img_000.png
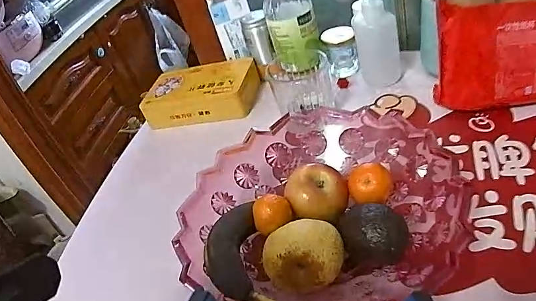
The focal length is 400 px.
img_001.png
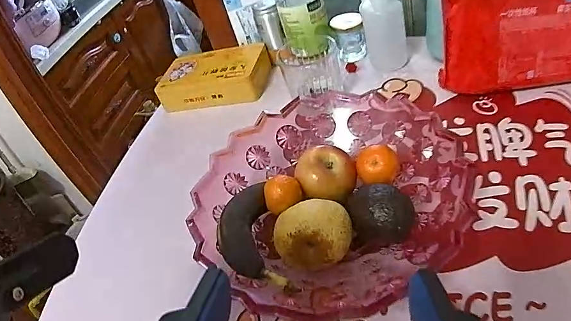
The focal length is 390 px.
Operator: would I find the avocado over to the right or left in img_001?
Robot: right
